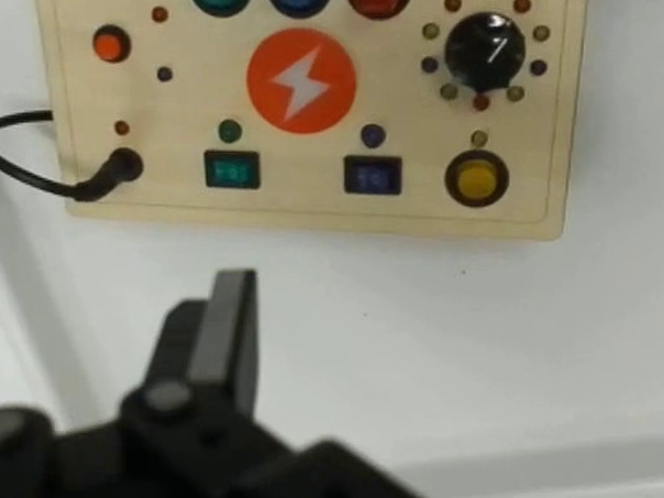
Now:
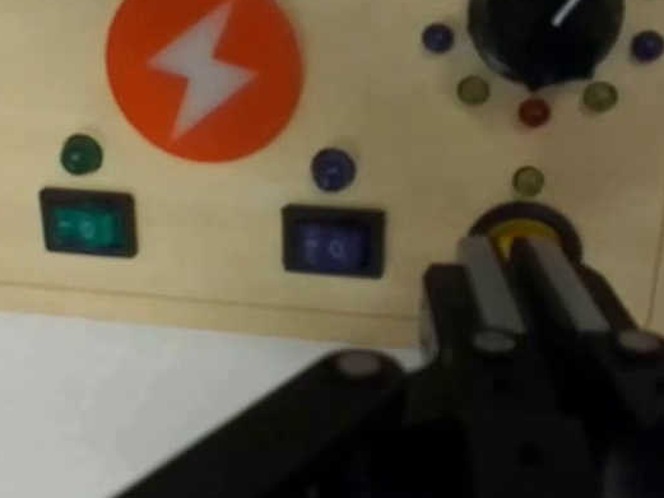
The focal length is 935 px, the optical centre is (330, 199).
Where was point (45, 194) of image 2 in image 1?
[207, 153]
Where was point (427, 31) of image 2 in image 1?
[423, 61]
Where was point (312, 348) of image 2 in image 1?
[362, 237]
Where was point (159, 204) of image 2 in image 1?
[274, 158]
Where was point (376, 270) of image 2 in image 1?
[397, 190]
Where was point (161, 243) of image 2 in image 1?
[274, 180]
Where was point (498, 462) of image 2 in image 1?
on the gripper
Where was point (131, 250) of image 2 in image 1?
[257, 184]
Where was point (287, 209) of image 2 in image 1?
[347, 158]
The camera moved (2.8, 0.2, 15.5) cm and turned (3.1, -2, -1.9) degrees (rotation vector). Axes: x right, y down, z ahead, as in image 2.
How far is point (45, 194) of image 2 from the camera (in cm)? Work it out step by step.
In image 1: (207, 153)
Lens distortion: small
Corrected for the turn = (207, 153) rotated by (-3.1, 2, 1.9) degrees = (241, 200)
Disparity in x = 241 - 45 = 196 px
Pixels from centre = 241 - 330 = -89 px
Depth = (focal length × move right - pixels from centre × move ahead) / disparity = (935 × 2.8 - (-89) × 15.5) / 196 = (2618 - (-1379.5)) / 196 = 3997.5 / 196 = 20.4 cm
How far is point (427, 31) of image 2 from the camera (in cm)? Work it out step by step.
In image 1: (423, 61)
Lens distortion: small
Corrected for the turn = (423, 61) rotated by (-3.1, 2, 1.9) degrees = (459, 116)
Disparity in y = 116 - 31 = 85 px
Pixels from centre = 116 - 199 = -83 px
Depth = (focal length × move down - pixels from centre × move ahead) / disparity = (935 × 0.2 - (-83) × 15.5) / 85 = (187 - (-1286.5)) / 85 = 1473.5 / 85 = 17.3 cm
